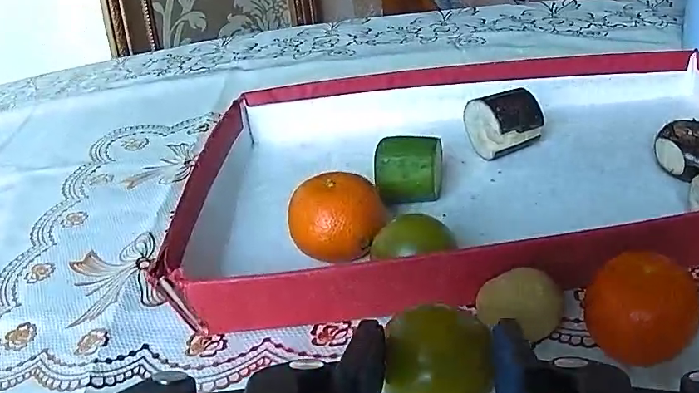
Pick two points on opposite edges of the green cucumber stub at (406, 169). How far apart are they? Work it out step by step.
True span: about 3.4 cm
Opposite edges: (374, 171), (443, 168)
Apparent span = sqrt((443 - 374)^2 + (171 - 168)^2) = 69 px
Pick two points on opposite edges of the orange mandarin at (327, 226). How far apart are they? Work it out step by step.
True span: about 4.2 cm
Opposite edges: (308, 256), (360, 175)
Apparent span = sqrt((360 - 308)^2 + (256 - 175)^2) = 96 px
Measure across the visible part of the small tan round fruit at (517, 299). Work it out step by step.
True span: about 3.2 cm
Opposite edges: (482, 286), (563, 317)
Apparent span = sqrt((563 - 482)^2 + (317 - 286)^2) = 87 px
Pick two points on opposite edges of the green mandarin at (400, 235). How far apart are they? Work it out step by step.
True span: about 2.9 cm
Opposite edges: (374, 240), (447, 229)
Apparent span = sqrt((447 - 374)^2 + (240 - 229)^2) = 74 px
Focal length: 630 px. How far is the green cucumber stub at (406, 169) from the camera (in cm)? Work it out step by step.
Distance = focal length * true span / apparent span = 630 * 3.4 / 69 = 31.0 cm
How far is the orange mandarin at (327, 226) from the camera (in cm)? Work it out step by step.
Distance = focal length * true span / apparent span = 630 * 4.2 / 96 = 27.6 cm
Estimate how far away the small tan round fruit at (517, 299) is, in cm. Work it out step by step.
Distance = focal length * true span / apparent span = 630 * 3.2 / 87 = 23.2 cm
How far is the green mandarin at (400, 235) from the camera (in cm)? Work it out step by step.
Distance = focal length * true span / apparent span = 630 * 2.9 / 74 = 24.7 cm
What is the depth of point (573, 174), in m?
0.335
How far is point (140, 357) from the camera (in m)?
0.227
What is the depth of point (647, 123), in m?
0.384
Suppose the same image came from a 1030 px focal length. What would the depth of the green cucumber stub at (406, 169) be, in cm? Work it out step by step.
Distance = focal length * true span / apparent span = 1030 * 3.4 / 69 = 50.8 cm
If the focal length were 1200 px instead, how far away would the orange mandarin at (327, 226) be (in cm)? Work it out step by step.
Distance = focal length * true span / apparent span = 1200 * 4.2 / 96 = 52.5 cm
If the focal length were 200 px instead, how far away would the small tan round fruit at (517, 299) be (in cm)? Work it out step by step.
Distance = focal length * true span / apparent span = 200 * 3.2 / 87 = 7.4 cm
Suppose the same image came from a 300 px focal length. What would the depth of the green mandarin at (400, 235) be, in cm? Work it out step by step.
Distance = focal length * true span / apparent span = 300 * 2.9 / 74 = 11.8 cm
